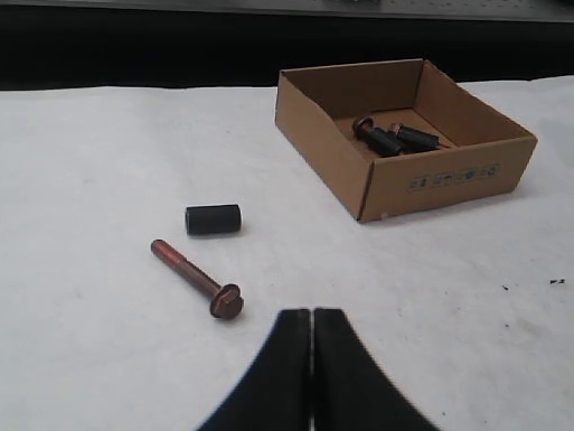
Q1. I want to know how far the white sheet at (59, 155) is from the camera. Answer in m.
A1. approximately 0.401 m

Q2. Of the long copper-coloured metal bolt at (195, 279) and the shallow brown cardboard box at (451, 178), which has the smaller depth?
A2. the long copper-coloured metal bolt

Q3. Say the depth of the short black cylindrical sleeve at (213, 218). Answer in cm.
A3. approximately 34.5 cm

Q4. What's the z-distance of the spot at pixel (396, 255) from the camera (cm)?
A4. approximately 35.7 cm

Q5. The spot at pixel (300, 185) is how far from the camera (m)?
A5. approximately 0.407 m

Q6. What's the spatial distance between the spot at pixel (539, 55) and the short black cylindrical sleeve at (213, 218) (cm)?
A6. approximately 52.5 cm

